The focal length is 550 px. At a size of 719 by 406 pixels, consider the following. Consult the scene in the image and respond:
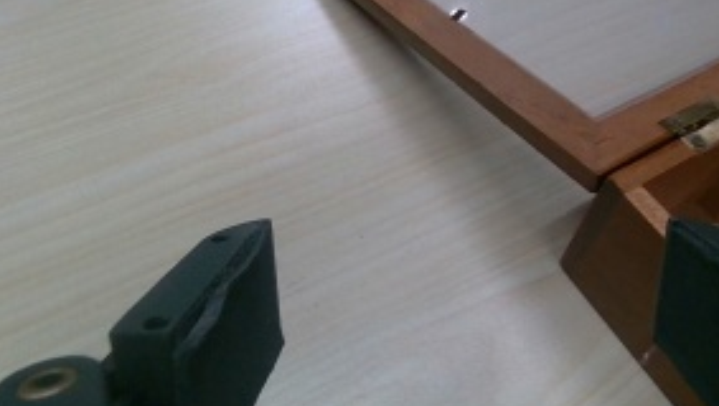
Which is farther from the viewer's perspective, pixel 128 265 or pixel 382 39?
pixel 382 39

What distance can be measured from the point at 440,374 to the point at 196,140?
0.133 m

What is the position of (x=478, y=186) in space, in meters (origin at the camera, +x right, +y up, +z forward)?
(0.047, 0.006, 0.211)

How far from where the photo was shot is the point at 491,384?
0.167 m

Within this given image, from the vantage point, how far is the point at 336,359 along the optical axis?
174 mm

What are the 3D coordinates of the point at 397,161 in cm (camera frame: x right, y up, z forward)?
(1.6, 1.6, 21.9)

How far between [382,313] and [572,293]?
6.6 cm

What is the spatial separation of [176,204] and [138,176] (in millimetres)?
21

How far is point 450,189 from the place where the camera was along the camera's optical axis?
0.211 meters

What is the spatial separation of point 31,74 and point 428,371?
21.0 centimetres

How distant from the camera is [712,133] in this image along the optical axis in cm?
16.0

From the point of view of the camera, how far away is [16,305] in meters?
0.189

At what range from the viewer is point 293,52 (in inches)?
10.12

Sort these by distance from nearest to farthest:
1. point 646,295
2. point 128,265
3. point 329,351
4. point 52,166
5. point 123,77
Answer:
point 646,295 < point 329,351 < point 128,265 < point 52,166 < point 123,77

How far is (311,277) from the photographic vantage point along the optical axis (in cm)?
19.1

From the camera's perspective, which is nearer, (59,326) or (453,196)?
(59,326)

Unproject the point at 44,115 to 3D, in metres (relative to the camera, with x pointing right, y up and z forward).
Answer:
(-0.127, 0.035, 0.238)

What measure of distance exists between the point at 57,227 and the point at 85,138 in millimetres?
42

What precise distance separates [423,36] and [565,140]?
0.260 feet

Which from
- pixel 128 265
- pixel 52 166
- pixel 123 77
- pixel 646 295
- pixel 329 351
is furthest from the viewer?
pixel 123 77

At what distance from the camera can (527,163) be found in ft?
0.711

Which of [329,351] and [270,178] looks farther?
[270,178]

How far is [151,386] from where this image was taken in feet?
0.199
